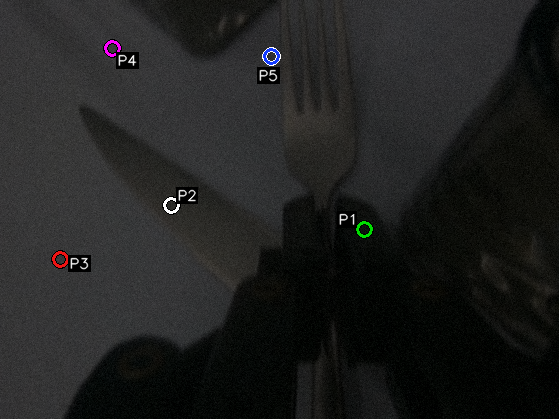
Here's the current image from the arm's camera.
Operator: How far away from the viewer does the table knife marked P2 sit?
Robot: Looking through the camera, the table knife marked P2 is about 124 millimetres away.
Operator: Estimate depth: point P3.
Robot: Seen from the camera, point P3 lies at a depth of 122 millimetres.
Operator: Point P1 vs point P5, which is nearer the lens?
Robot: Comparing how far point P1 and point P5 are from the camera, the nearer is point P1.
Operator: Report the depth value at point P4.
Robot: Point P4 appears at a camera distance of 145 millimetres.
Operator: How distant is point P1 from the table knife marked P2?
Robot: Measured point to point, the table knife marked P2 and point P1 are 67 millimetres apart.
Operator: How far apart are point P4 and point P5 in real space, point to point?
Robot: The direct distance between point P4 and point P5 works out to 61 millimetres.
